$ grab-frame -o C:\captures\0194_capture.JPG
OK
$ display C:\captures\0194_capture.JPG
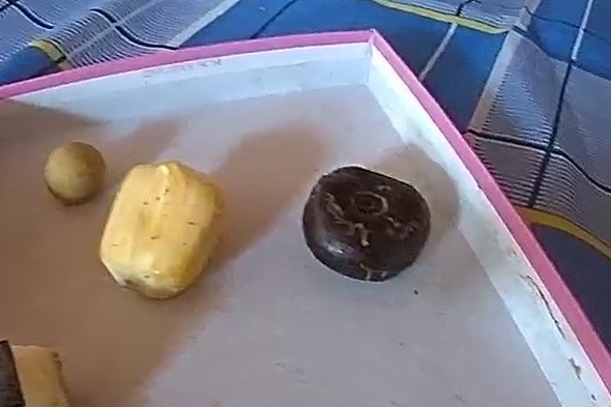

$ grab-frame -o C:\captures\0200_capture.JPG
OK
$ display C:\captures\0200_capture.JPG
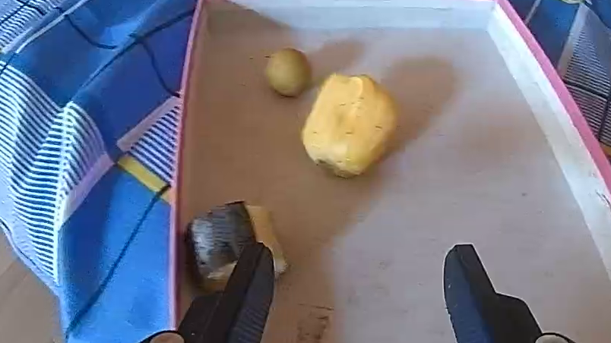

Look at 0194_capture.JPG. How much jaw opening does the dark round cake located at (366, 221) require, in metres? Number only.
0.043
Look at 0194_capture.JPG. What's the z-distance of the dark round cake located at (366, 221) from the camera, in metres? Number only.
0.206
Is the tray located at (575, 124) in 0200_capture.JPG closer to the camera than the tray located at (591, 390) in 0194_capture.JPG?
no
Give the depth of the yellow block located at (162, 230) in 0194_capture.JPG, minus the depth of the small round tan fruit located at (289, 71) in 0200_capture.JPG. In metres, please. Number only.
-0.030
